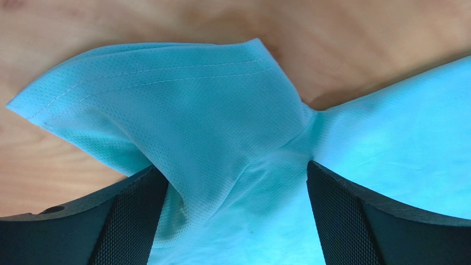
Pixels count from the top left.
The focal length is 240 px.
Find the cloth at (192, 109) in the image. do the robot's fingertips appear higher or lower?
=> Lower.
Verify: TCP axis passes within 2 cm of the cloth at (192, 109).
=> No.
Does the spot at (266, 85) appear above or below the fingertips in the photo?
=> Above.
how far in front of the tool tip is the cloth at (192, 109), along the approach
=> 10 mm.
